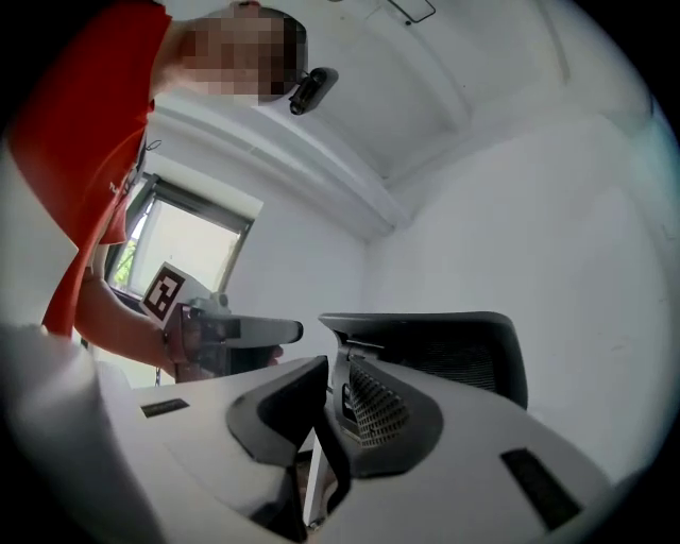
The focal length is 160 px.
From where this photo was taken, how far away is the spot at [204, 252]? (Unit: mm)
1028 mm

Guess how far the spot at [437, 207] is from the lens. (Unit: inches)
50.0 in

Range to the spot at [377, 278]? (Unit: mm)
1478 mm

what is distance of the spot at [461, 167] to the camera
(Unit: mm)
1171 mm

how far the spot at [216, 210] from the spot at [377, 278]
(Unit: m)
1.527 m

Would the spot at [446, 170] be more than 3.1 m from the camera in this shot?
no

